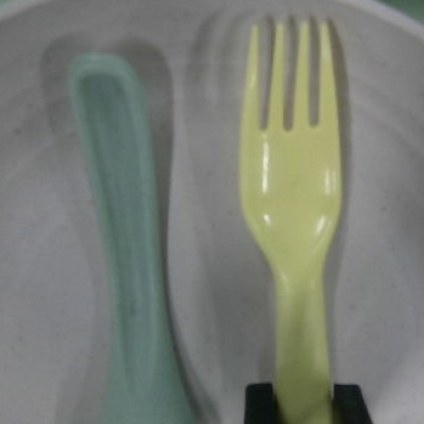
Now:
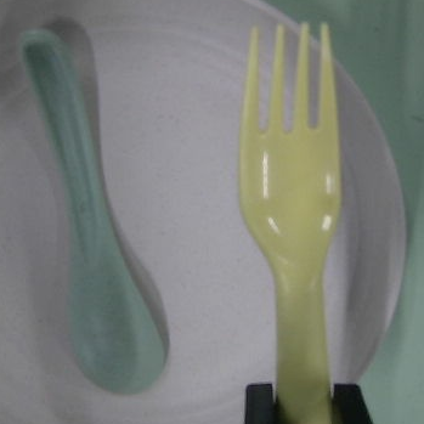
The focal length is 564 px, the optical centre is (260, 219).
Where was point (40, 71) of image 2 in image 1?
[97, 112]
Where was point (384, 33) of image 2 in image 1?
out of view
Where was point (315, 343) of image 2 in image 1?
moved
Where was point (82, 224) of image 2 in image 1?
[128, 329]
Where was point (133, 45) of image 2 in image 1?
[233, 86]
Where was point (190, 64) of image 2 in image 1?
hidden
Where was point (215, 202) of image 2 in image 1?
hidden
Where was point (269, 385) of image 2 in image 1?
on the gripper
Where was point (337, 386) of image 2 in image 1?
on the gripper
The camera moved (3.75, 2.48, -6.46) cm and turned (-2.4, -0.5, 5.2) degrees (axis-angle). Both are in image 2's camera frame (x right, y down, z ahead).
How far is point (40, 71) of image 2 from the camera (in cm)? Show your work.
Same point in image 1: (97, 112)
Lens distortion: small
Corrected for the turn = (97, 112) rotated by (2.4, 0.5, -5.2) degrees = (91, 103)
Parallax in x = 91 − 40 = 51 px
Pixels from centre = 91 − 260 = -169 px
Depth = (focal length × move right − pixels from centre × move ahead) ÷ parallax = (564 × 3.75 − (-169) × (-6.46)) ÷ 51 = (2115 − 1091.74) ÷ 51 = 1023.26 ÷ 51 = 20.1 cm
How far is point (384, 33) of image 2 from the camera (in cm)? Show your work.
Same point in image 1: out of view, so can't triangulate
Estimated depth ≈ 21.4 cm
